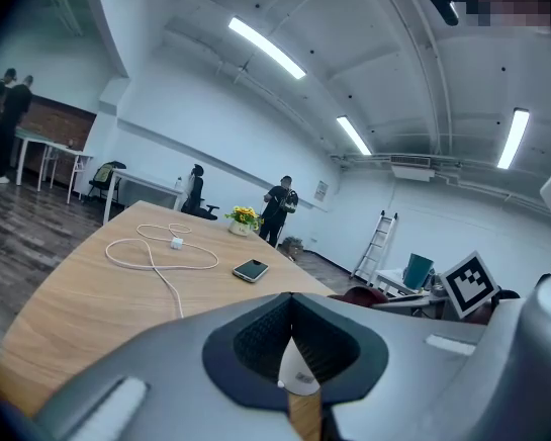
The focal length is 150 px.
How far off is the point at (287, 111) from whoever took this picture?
3.0 meters
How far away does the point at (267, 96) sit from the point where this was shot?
2.7 meters
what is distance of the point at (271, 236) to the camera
3.0 meters
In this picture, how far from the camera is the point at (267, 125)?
3.0 meters
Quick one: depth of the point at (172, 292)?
0.3 meters
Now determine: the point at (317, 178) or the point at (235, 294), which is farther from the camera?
the point at (317, 178)
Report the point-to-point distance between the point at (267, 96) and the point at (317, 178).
2.5 meters
